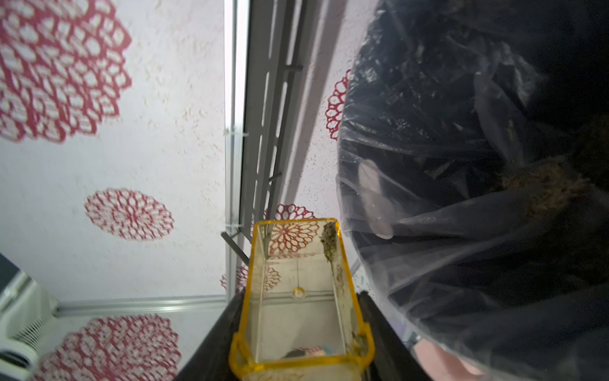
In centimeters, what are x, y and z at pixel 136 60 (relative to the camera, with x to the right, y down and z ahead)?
(-23.7, -16.8, 30.3)

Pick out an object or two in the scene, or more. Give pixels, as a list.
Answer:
- clear yellow pencil sharpener tray (297,297)

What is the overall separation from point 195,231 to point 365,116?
1.674 feet

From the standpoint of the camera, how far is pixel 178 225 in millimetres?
530

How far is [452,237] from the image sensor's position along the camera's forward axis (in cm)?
15.9

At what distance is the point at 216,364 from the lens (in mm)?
66

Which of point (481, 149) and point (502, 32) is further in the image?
point (481, 149)

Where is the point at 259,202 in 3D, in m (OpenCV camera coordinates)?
(-0.081, 0.027, 0.407)

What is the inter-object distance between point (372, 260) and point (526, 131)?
0.505ft

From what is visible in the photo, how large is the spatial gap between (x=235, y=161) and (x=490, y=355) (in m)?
0.390

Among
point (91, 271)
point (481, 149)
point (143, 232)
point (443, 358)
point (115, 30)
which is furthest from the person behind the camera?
point (91, 271)

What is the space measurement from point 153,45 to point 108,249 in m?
0.509

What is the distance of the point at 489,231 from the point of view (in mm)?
147

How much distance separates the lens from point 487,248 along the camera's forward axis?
146mm

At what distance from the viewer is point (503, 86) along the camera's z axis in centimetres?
18.4

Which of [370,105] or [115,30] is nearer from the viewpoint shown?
[370,105]

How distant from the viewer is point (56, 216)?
0.456m

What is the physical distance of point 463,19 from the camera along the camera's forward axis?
17.2 cm
